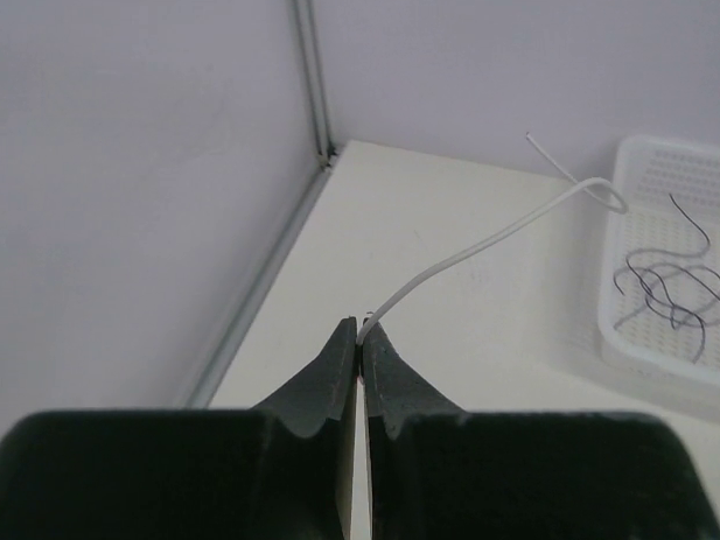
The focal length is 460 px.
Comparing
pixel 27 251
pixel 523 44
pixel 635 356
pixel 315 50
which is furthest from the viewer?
pixel 315 50

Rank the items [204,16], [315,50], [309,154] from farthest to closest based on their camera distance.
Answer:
[309,154]
[315,50]
[204,16]

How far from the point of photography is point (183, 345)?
0.580 meters

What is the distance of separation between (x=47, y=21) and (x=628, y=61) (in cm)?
60.6

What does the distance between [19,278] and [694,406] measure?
68.1 cm

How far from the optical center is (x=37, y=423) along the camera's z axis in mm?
34

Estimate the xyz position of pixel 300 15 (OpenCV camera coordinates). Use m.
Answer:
(-0.083, -0.355, 0.639)

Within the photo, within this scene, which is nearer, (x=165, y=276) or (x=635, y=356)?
(x=635, y=356)

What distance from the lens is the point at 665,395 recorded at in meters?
0.519

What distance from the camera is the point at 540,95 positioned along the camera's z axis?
2.070 feet

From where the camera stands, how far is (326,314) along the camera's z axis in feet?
2.005

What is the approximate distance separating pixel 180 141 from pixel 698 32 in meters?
0.587

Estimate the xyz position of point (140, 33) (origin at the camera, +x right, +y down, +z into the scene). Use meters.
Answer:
(-0.195, -0.210, 0.407)

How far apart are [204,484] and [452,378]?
544 millimetres

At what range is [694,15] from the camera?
49.8cm

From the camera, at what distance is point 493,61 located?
2.024 feet

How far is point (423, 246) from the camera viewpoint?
26.16 inches

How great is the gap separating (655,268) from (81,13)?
693 millimetres

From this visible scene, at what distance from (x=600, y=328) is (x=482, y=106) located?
37.5 centimetres

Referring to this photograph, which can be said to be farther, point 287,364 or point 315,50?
point 315,50

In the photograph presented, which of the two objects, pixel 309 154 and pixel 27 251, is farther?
pixel 309 154

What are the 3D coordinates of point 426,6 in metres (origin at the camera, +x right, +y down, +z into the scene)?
(0.086, -0.341, 0.590)

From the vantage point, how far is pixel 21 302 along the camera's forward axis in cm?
36.1
